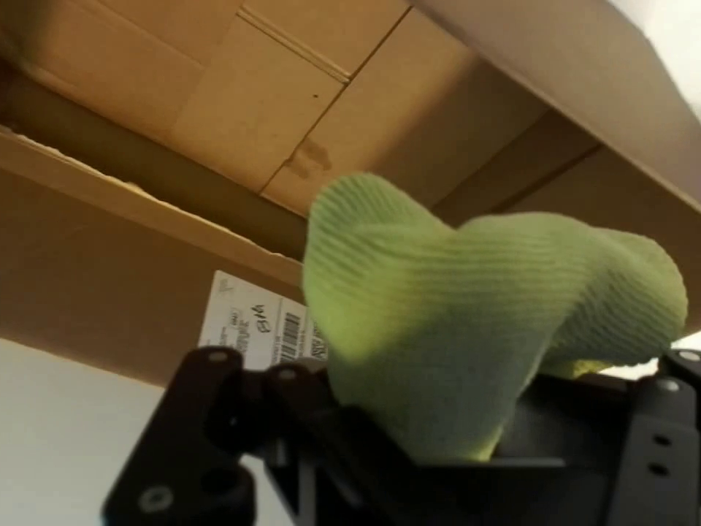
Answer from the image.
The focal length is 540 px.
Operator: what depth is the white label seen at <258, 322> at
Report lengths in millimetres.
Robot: About 489 millimetres.
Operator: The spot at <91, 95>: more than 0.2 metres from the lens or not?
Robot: yes
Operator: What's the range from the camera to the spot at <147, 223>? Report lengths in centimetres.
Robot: Depth: 46.1 centimetres.
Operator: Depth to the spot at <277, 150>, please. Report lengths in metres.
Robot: It's about 0.561 metres away.
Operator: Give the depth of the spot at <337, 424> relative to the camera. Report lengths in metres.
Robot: It's 0.102 metres away.
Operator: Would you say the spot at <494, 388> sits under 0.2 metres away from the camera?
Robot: yes
